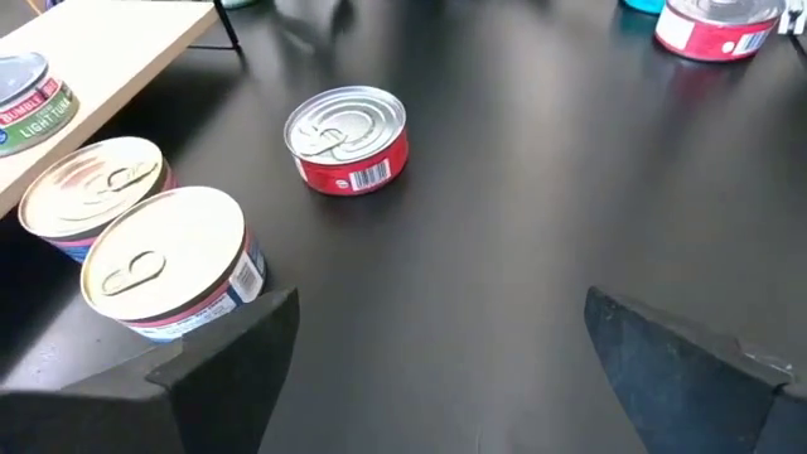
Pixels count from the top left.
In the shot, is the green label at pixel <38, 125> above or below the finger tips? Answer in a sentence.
The green label at pixel <38, 125> appears above the finger tips in the shot.
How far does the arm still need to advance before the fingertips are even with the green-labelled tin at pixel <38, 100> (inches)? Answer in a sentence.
Measured along the approach axis, the fingertips are short of the green-labelled tin at pixel <38, 100> by 8.0 inches.
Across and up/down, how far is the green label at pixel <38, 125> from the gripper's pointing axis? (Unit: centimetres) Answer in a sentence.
The alignment correction needed for the green label at pixel <38, 125> in the gripper frame is 27.5 centimetres to the left and 2.8 centimetres up.
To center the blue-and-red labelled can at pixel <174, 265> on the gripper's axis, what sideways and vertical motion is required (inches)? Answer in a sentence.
The alignment correction needed for the blue-and-red labelled can at pixel <174, 265> in the end effector's frame is 5.1 inches to the left and 1.3 inches down.
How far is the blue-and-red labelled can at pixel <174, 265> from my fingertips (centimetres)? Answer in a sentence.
The gap between the jaw tips and the blue-and-red labelled can at pixel <174, 265> is about 16.3 centimetres.
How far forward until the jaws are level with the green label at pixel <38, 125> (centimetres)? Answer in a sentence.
The axial distance from the jaws to the green label at pixel <38, 125> is 20.0 centimetres.
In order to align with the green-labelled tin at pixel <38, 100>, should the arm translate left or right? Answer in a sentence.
With the gripper as reference, the green-labelled tin at pixel <38, 100> sits to the left.
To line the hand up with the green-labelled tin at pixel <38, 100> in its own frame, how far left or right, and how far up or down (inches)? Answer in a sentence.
Aligning the claw with the green-labelled tin at pixel <38, 100> in the gripper's frame takes 10.7 inches to the left and 1.8 inches up.
